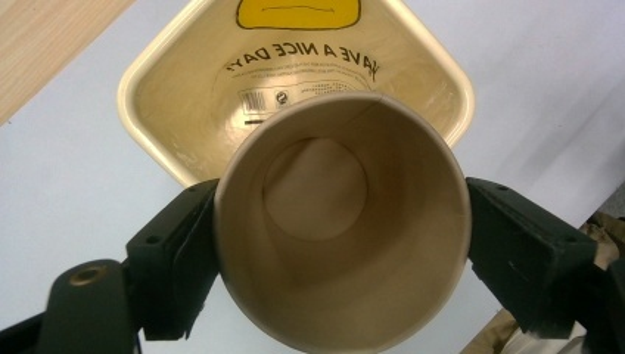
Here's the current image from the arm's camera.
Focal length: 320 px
**Tell me the distance between the cup at (342, 221) and the spot at pixel (369, 254). I need it in millimetres. Just the number.**
42

**How much distance lies between the spot at pixel (75, 207) and the spot at pixel (622, 205), point to point? I need it in millimetres. Just the number.**
796

**Check whether the distance from the camera to the spot at pixel (168, 52) exceeds 80 mm. Yes or no?**
Yes

**Which is farther from the spot the photo was taken from, the spot at pixel (75, 207) or the spot at pixel (569, 270)?**
spot at pixel (75, 207)

